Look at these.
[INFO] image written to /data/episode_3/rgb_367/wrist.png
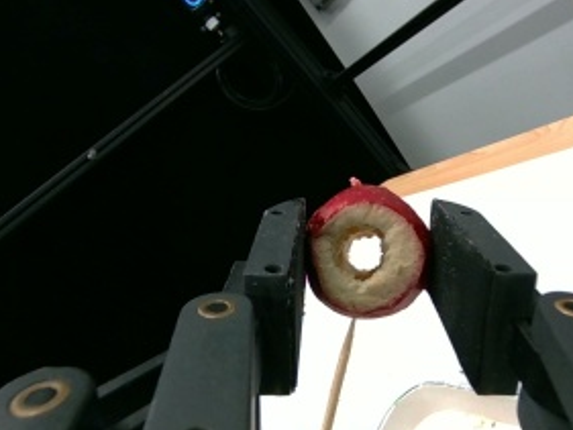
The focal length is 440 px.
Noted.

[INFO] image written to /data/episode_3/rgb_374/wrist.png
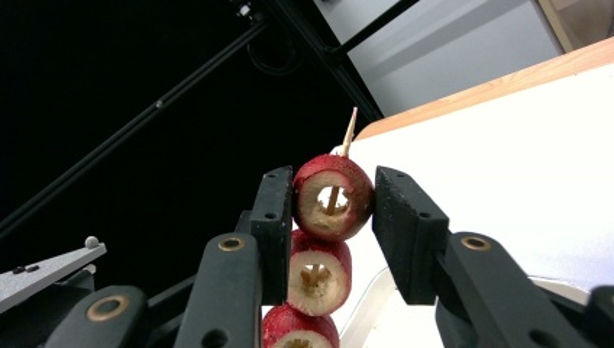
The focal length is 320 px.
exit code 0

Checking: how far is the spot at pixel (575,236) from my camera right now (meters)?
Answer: 0.19 m.
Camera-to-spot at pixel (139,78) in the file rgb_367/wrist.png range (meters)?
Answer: Depth: 1.42 m.
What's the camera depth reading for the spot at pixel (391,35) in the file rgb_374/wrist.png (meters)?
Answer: Close to 1.61 m.
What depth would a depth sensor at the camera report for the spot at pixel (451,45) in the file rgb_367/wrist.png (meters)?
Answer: I'd say 1.53 m.
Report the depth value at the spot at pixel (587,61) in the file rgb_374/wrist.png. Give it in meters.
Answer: The spot at pixel (587,61) in the file rgb_374/wrist.png sits about 0.32 m away.
